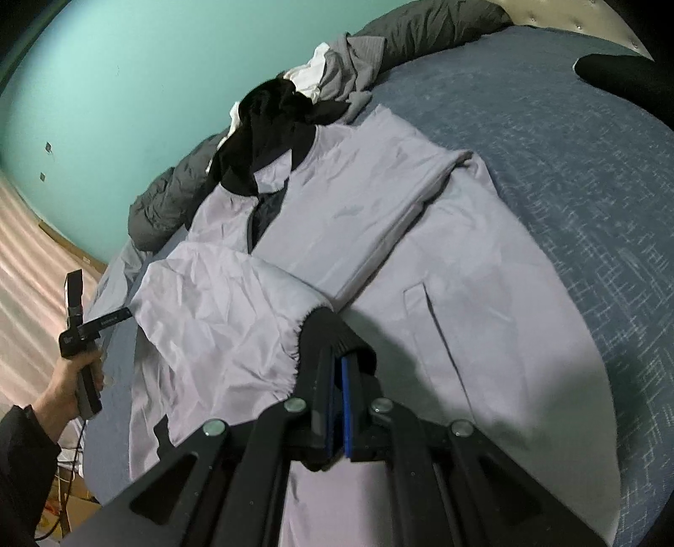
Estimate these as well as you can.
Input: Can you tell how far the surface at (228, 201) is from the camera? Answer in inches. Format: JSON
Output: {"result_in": 17.3}
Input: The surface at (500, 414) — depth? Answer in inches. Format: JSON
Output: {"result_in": 3.7}
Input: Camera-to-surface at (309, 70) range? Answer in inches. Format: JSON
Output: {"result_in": 22.7}
